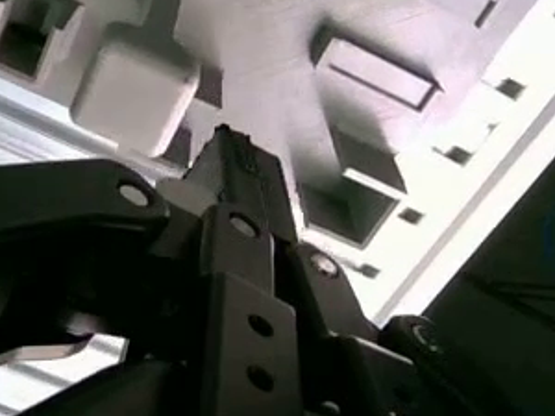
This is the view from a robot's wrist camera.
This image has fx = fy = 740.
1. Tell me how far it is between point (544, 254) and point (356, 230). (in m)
~1.11 m
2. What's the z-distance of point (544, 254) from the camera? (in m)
~1.37 m
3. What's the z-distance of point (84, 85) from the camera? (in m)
~0.19 m
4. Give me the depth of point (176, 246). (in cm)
~12 cm
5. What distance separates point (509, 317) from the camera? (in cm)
~143 cm
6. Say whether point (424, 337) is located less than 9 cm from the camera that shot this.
No
